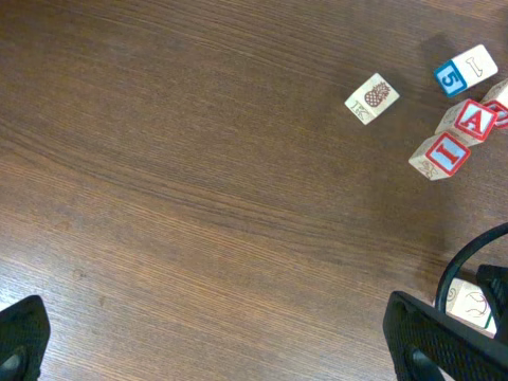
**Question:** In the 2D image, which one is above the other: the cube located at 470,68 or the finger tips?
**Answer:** In the 2D image, the cube located at 470,68 is above the finger tips.

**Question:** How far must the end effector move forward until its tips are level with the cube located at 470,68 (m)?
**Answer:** Measured along the approach axis, the fingertips are short of the cube located at 470,68 by 0.254 meters.

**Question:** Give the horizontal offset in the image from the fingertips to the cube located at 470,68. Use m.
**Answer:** For the fingers to line up with the cube located at 470,68, the hand should shift 0.227 meters right.

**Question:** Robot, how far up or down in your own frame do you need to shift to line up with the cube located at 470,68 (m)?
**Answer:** The up/down move of the end effector in its own frame that lines it up with the cube located at 470,68 is 0.037 meters up.

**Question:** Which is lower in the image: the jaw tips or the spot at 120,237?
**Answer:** The jaw tips are lower in the image.

